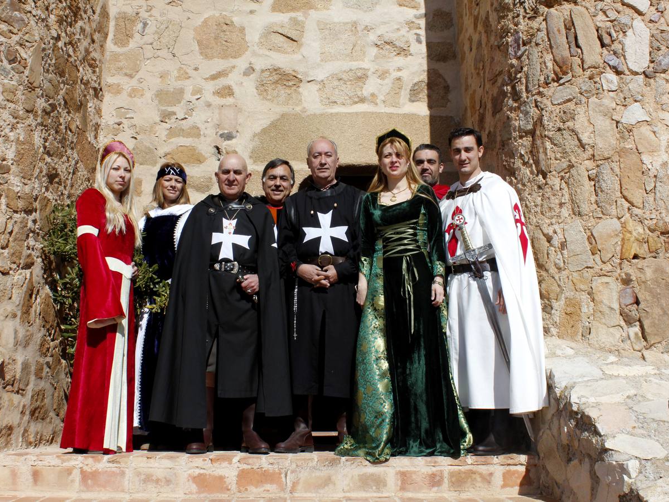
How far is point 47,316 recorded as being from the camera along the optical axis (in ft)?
12.2

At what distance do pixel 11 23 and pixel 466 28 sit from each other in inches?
126

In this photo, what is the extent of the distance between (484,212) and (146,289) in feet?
6.35

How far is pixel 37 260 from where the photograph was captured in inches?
143

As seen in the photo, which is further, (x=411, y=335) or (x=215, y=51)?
(x=215, y=51)

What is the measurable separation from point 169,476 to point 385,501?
3.32 ft

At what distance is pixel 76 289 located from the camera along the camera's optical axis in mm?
3778

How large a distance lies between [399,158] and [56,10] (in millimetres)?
2430

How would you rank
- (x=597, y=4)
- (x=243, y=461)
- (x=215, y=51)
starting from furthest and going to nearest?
1. (x=215, y=51)
2. (x=597, y=4)
3. (x=243, y=461)

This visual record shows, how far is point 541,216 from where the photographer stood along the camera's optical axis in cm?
371

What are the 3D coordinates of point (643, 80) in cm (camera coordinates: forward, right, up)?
(362, 168, 93)

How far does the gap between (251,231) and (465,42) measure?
261 cm

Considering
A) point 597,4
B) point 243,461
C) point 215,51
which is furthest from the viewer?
point 215,51

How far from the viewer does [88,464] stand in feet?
10.1

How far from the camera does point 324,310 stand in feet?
11.3

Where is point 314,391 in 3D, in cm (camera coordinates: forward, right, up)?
(341, -10, -73)

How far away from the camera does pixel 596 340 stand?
3360mm

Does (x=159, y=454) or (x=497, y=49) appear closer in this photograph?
(x=159, y=454)

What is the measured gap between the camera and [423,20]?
17.6 feet

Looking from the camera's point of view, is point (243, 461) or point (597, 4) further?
point (597, 4)

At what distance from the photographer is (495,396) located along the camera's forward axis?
10.7ft

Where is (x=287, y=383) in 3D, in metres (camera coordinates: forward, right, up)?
(3.34, -0.24, -0.67)

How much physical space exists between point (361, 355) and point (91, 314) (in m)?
1.39
